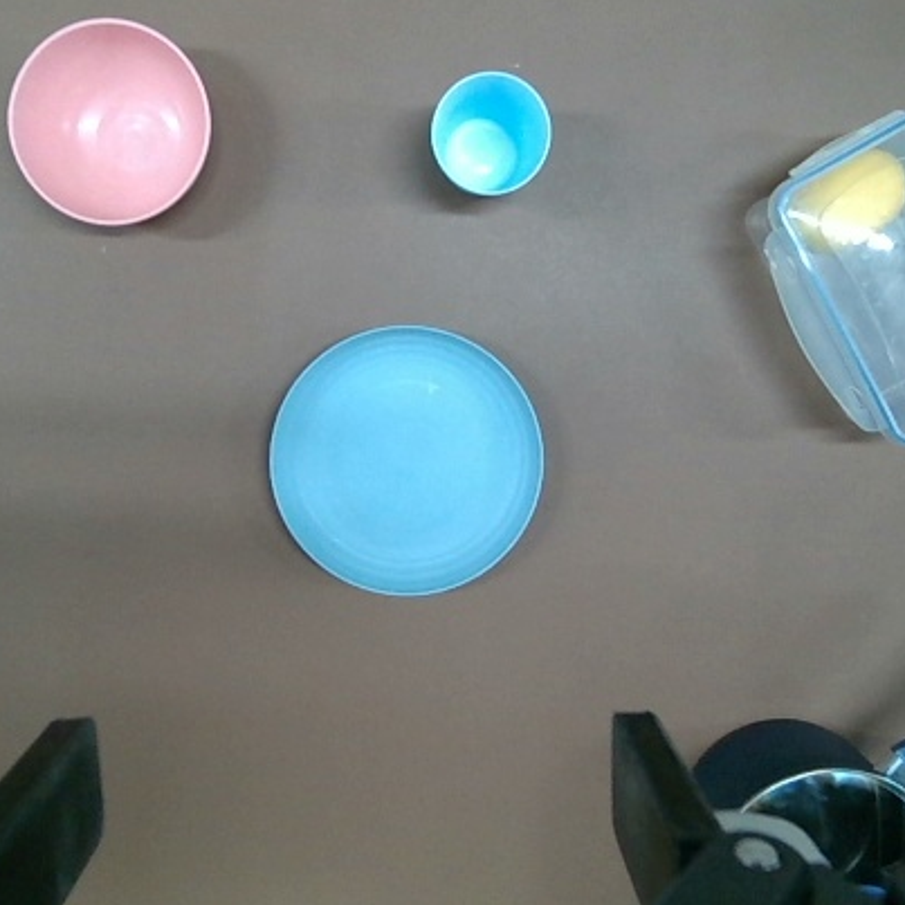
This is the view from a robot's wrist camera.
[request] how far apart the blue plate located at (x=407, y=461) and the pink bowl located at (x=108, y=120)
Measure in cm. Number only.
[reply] 33
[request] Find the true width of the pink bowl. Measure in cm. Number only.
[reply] 13
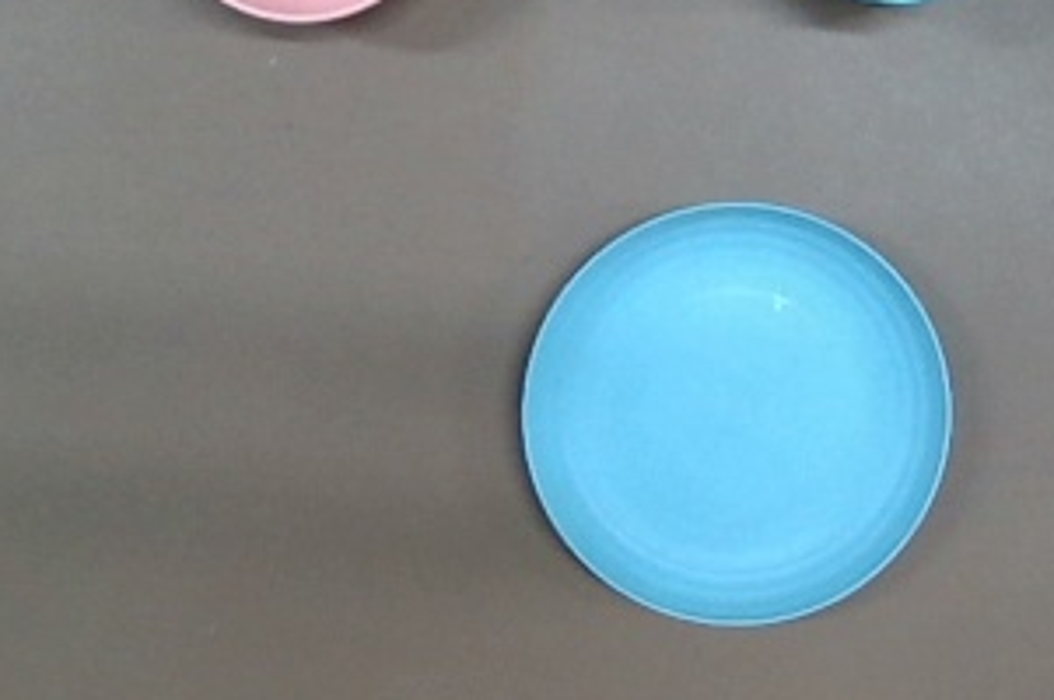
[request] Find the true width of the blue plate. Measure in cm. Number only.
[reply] 20
